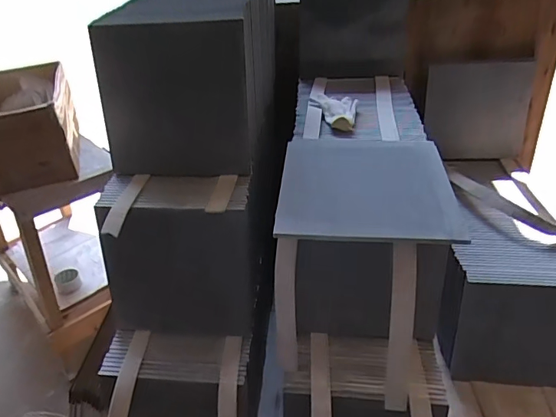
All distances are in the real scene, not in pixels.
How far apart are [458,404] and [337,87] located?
0.89m

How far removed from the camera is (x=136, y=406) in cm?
91.1

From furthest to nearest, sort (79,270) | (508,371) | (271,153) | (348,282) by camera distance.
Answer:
(79,270) > (508,371) > (271,153) > (348,282)

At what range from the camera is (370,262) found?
0.94 meters

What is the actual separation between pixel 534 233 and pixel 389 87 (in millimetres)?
543

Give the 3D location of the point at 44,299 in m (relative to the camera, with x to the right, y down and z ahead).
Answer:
(-0.724, 0.281, 1.374)

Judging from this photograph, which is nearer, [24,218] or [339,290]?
[339,290]

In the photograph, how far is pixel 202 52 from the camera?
896 mm

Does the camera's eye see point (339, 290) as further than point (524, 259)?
No

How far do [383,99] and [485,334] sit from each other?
665mm

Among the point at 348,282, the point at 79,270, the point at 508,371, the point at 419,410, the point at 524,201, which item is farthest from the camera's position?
the point at 79,270

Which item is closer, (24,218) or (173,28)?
(173,28)

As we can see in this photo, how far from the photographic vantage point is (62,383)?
151.1 cm

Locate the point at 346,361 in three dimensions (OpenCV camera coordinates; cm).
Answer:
(13.6, 30.7, 93.1)

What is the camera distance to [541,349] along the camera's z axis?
3.981ft

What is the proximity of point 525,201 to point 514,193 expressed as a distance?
41 millimetres

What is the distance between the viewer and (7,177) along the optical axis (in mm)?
1208

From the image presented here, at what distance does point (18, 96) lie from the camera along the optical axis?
1402mm

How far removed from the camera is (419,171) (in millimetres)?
1020

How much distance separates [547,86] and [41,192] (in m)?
1.54

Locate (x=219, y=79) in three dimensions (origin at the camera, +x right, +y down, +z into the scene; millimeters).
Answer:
(-121, -266, 938)

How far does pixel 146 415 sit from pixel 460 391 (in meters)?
0.80

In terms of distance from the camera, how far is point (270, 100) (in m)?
1.11
